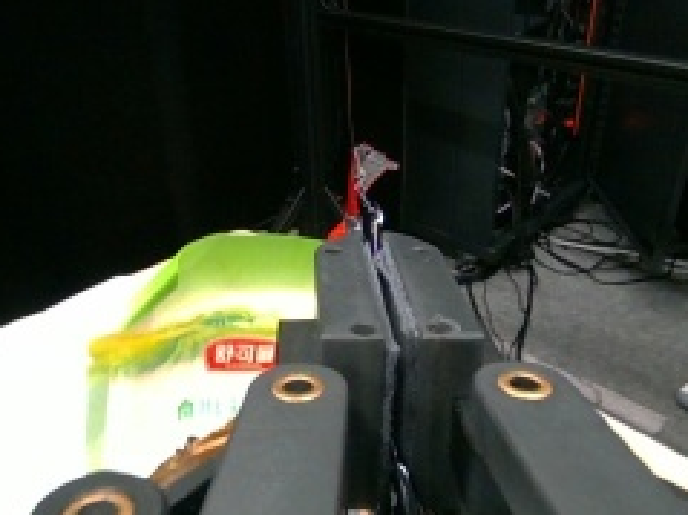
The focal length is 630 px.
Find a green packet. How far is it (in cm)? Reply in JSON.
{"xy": [177, 363], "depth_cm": 29.0}
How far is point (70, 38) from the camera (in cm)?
117.5
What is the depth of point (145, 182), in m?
1.387
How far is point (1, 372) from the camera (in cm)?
51.8
